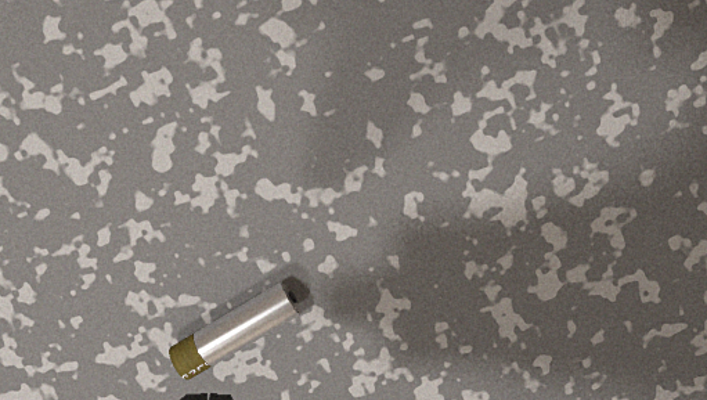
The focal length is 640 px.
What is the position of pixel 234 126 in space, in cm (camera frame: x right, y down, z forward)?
(-4.4, -2.7, 23.1)

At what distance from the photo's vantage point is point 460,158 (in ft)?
0.790

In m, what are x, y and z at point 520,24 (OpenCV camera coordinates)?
(0.058, -0.062, 0.236)

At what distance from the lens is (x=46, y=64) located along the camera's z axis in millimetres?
221

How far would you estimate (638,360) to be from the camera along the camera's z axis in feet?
0.850

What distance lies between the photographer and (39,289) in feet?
0.761

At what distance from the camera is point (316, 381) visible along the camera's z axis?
0.813ft

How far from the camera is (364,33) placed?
231 mm

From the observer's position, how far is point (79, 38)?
8.70 inches

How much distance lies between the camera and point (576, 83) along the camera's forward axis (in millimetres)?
241

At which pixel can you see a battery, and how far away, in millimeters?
(234, 331), 227 millimeters
